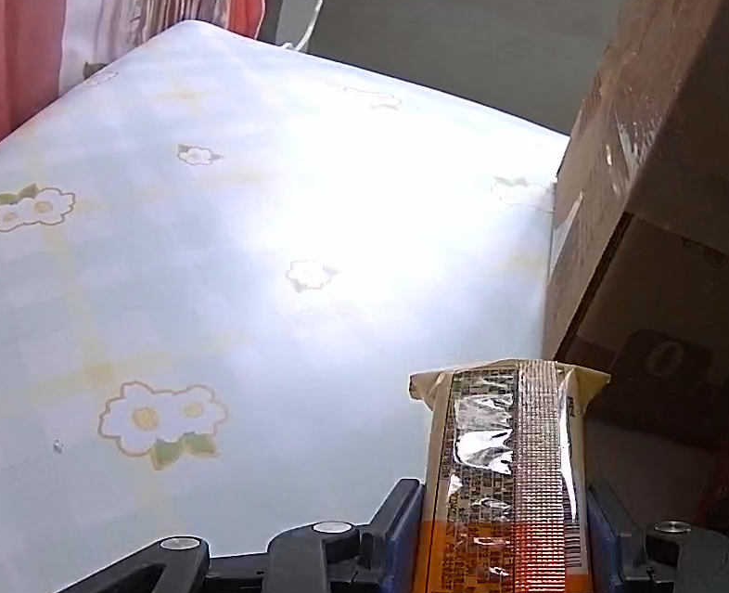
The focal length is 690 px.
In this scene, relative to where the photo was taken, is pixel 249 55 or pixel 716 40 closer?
pixel 716 40

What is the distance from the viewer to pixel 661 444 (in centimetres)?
26.3

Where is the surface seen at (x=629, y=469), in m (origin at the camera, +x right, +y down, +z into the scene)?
(0.102, 0.067, 0.250)

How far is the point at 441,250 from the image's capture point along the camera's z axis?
1.114 ft

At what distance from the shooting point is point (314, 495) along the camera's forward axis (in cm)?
22.2

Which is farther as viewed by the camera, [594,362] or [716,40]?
[594,362]

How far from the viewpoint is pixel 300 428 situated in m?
0.242

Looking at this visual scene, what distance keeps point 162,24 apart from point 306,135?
0.271m

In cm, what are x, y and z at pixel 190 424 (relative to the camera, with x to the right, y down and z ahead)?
(-6.1, 4.3, 23.4)

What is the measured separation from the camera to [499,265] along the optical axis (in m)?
0.340

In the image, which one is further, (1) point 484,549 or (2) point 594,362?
(2) point 594,362

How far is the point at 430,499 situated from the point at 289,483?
10.3cm

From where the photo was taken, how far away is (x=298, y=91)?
1.487 ft

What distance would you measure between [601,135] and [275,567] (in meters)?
0.255

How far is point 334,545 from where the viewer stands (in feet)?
0.338

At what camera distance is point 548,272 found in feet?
1.128

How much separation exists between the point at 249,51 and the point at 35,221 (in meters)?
0.253
